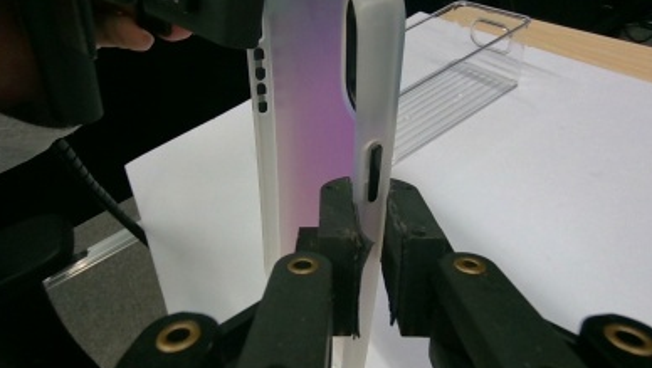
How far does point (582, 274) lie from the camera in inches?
9.58

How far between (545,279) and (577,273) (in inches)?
0.87

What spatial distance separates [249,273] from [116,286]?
3.619 ft

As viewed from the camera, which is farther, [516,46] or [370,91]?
[516,46]

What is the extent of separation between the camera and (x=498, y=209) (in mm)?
296

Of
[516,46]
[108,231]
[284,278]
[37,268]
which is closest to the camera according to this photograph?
[284,278]

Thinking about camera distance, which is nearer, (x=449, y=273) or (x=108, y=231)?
(x=449, y=273)

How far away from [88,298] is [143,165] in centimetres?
98.7

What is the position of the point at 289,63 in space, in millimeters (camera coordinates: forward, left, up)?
(165, 16, 54)

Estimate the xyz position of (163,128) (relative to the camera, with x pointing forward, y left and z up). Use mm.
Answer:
(915, 402, 138)

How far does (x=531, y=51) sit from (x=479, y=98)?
0.112 m

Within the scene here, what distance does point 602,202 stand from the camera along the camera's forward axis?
0.276 meters

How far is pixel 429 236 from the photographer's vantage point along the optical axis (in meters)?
0.075

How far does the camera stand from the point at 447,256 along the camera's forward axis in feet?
0.238

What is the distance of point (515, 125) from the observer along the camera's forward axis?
1.170ft

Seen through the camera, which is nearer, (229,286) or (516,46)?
(229,286)

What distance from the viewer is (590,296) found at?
0.764 feet

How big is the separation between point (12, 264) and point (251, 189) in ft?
0.732

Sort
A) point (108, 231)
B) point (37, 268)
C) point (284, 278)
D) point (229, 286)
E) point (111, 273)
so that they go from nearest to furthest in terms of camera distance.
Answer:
point (284, 278) < point (229, 286) < point (37, 268) < point (111, 273) < point (108, 231)

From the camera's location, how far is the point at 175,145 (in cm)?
48.0

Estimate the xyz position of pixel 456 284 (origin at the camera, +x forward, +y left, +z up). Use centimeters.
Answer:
(6.4, -2.3, -1.8)

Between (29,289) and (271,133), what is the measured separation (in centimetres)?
32.3

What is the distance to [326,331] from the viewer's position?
5.5cm
